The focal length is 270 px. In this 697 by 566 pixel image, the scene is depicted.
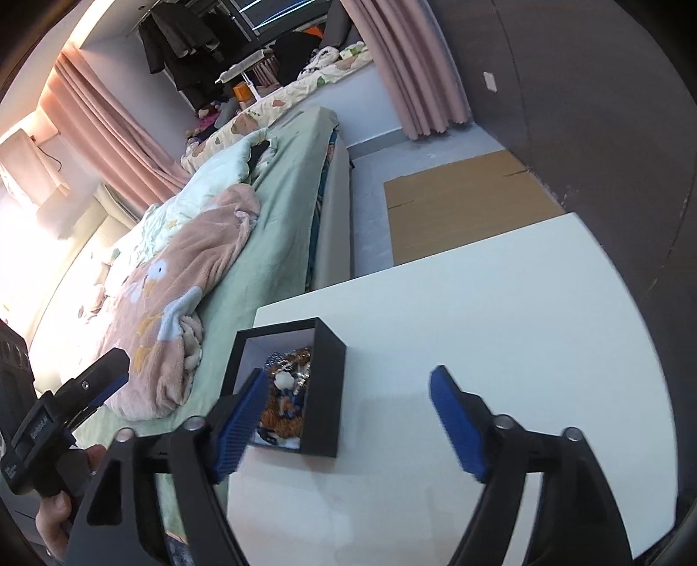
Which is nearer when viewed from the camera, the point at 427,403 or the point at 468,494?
the point at 468,494

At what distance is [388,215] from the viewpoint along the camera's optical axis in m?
1.114

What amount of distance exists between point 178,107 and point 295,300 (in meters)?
2.622

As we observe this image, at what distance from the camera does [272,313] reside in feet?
1.177

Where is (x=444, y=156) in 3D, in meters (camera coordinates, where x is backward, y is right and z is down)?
(-1.206, 0.504, -0.751)

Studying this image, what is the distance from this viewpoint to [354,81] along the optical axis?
3.891 ft

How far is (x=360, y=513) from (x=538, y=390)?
0.178 m

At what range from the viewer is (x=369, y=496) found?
178mm

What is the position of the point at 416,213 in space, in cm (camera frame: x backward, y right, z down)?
(-104.3, 27.9, -35.2)

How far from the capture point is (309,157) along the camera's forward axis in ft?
2.631

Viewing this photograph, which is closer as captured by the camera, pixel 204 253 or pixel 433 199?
pixel 204 253

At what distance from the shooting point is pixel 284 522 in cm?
18.5

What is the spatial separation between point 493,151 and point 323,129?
85.2 centimetres

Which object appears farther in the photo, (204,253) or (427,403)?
(204,253)

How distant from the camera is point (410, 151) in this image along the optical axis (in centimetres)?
138.0

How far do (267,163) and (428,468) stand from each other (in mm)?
931

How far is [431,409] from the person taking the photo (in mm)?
203

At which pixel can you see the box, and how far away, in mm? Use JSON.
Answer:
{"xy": [325, 383], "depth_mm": 221}
